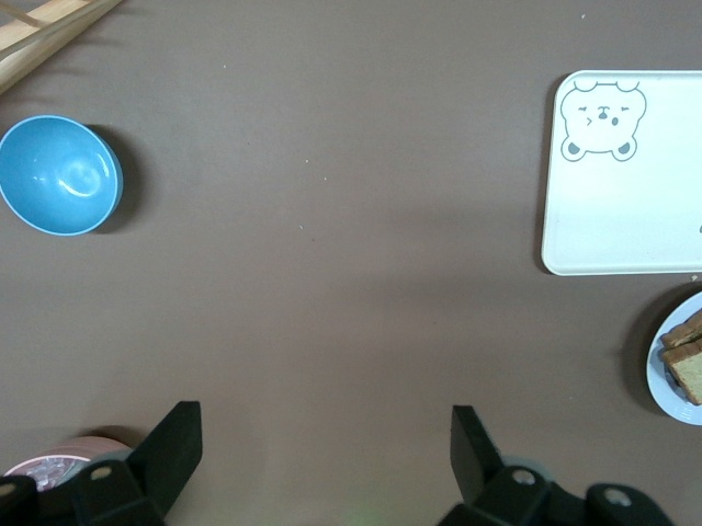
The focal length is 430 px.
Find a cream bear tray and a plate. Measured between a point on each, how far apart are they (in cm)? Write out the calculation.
Cream bear tray: at (625, 167), depth ≈ 56.8 cm
Plate: at (669, 395), depth ≈ 61.9 cm
Difference across the image ≈ 33.7 cm
Depth difference = 61.9 − 56.8 = 5.1 cm
Distance = √(difference across the image² + depth difference²) = √(33.7² + 5.1²) = 34.1 cm
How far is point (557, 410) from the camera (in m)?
0.65
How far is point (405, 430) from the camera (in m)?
0.64
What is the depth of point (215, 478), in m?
0.64
